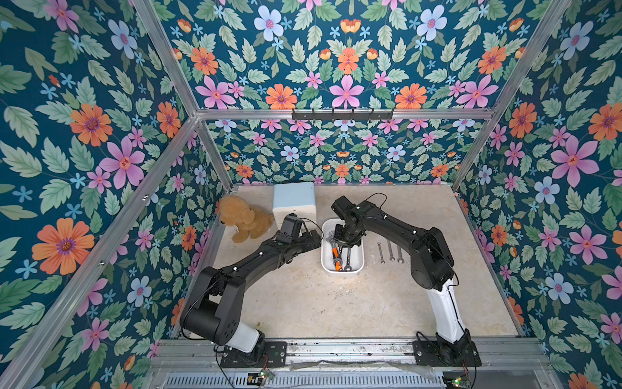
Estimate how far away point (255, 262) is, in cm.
55.9
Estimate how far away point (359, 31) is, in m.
0.744
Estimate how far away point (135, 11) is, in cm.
68.6
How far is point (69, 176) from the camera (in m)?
0.521
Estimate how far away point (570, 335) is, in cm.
67.7
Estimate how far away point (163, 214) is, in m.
0.816
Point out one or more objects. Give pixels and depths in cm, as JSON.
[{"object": "black hook rail", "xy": [353, 115], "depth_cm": 94.0}, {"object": "brown teddy bear", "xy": [249, 221], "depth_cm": 92.2}, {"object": "aluminium front rail", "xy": [167, 363], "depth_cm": 74.0}]
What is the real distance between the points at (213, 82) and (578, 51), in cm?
113.6
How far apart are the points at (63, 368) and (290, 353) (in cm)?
52.6
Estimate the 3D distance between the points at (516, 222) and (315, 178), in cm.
87.2
